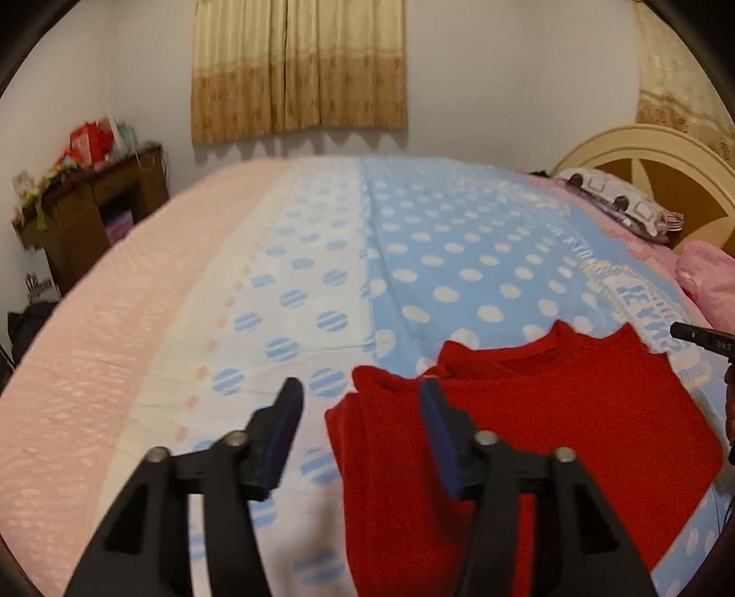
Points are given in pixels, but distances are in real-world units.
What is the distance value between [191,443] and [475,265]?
0.390 metres

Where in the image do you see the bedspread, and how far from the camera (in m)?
(437, 257), 0.378 m

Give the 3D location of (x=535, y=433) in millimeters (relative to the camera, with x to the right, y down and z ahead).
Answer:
(125, 86, 157)

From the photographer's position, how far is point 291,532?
0.431ft

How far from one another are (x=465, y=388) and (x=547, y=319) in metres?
0.181

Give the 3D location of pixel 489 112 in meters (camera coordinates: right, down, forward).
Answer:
(0.965, -1.488, 1.521)

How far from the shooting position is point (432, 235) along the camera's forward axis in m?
0.431

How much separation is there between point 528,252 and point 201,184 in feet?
3.088

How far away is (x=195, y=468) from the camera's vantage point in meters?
0.064

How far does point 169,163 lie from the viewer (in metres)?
1.587

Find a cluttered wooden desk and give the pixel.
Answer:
[92,202]

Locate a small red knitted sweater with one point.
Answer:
(551, 413)

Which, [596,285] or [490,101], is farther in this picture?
[490,101]

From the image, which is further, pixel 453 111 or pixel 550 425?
pixel 453 111

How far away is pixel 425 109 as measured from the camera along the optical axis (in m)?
1.548

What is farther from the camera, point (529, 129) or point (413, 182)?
point (529, 129)

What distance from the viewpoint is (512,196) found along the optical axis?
65.3 cm

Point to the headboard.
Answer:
(653,152)

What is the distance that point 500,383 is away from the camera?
19.4 cm

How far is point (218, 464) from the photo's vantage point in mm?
62

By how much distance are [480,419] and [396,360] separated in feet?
0.307
